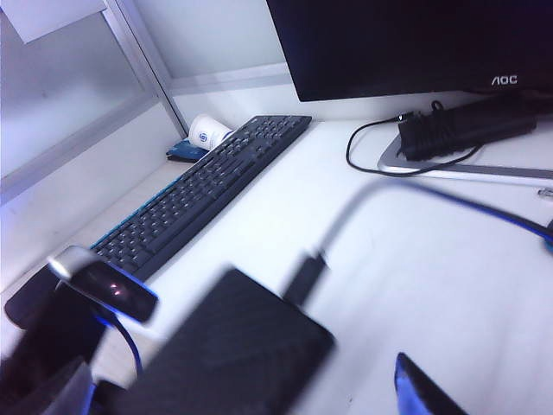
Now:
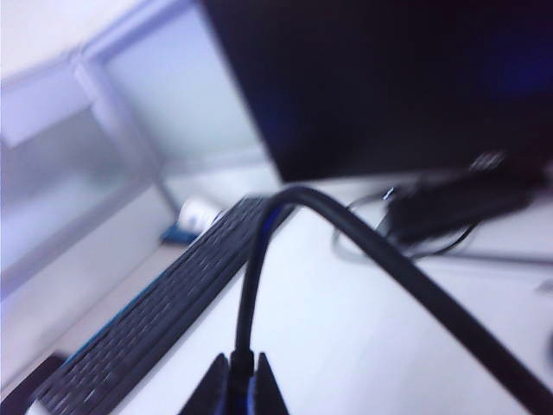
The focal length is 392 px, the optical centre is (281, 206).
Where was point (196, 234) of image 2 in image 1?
[207, 149]
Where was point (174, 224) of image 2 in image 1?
[183, 140]
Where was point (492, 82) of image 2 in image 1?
out of view
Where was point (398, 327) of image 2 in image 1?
[407, 223]
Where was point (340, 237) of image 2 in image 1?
[354, 153]
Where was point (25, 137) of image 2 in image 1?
[40, 34]
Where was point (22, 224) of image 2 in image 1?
[36, 124]
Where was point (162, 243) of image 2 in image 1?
[169, 158]
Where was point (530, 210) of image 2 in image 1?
[534, 133]
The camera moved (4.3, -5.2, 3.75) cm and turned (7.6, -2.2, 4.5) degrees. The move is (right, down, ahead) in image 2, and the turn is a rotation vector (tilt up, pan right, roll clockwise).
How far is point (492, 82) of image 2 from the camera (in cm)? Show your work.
Match in image 1: out of view, so can't triangulate
Depth by eye ~ 32.5 cm
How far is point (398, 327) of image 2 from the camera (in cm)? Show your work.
Match in image 1: (407, 223)
Lens distortion: small
With the camera's turn undone = (407, 223) rotated by (-7.6, 2.2, -4.5) degrees = (429, 265)
Shift in y = 265 - 327 = -62 px
Pixels from centre = 265 - 206 = 59 px
Depth = (focal length * move down - pixels from centre * move ahead) / shift = (392 * (-5.2) - 59 * 3.75) / (-62) = (-2038.4 - 221.25) / (-62) = -2259.65 / (-62) = 36.4 cm
